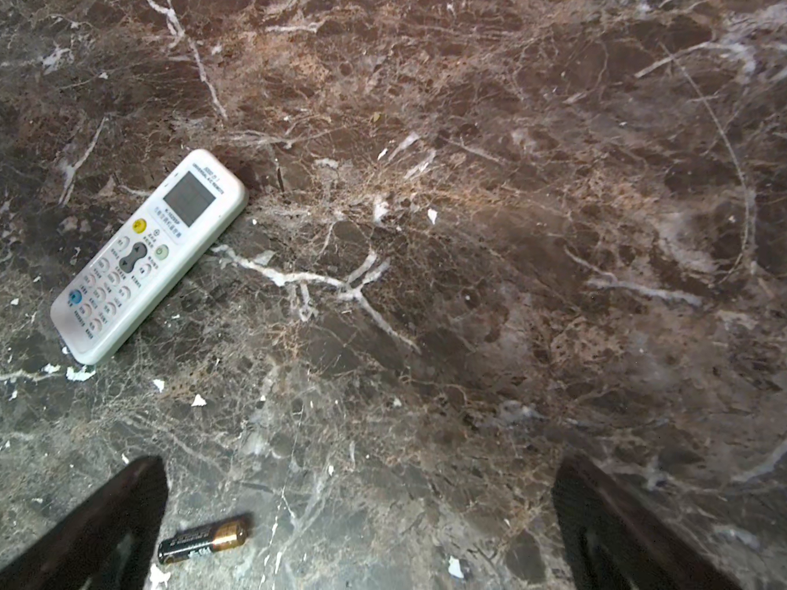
Operator: Suppose the remote control gets bumped leftward in the photo. Does that move it toward the centre?
Robot: No.
Operator: Looking at this photo directly, which side of the picture is the remote control on, left or right?
Robot: Left.
Operator: The dark labelled battery at 212,538 would end up on which side, left or right, if the picture were turned through 180°?
Robot: Right.
Operator: If a conveyor moved the dark labelled battery at 212,538 sideways until it reached the gripper, would it carry the dark labelled battery at 212,538 right or left in the camera image?
Robot: Right.
